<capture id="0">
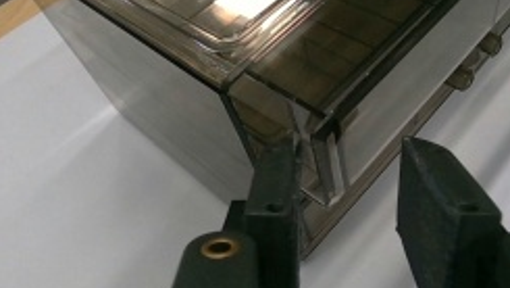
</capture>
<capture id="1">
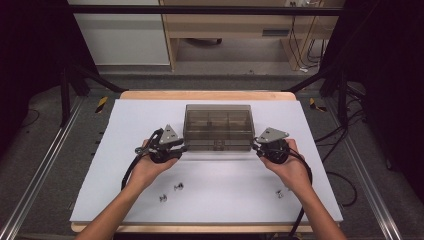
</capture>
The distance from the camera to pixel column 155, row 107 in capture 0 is 16.5 cm.
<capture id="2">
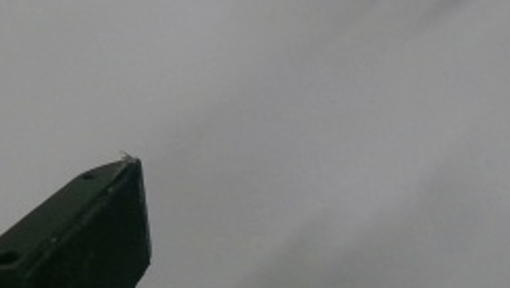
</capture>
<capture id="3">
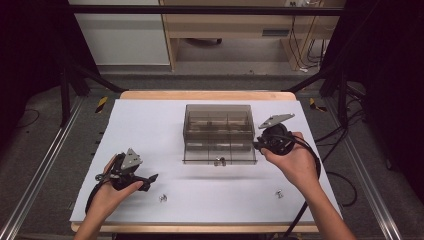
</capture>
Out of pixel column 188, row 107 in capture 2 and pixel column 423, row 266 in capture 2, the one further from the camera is pixel column 188, row 107 in capture 2.
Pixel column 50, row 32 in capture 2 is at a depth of 21.9 cm.
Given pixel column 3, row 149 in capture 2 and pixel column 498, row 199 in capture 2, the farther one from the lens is pixel column 3, row 149 in capture 2.
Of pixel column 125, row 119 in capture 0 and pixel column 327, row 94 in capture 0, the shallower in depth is pixel column 327, row 94 in capture 0.
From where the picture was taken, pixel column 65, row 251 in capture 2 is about 7.0 cm away.
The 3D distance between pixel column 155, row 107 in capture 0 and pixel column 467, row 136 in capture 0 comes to 13.4 cm.
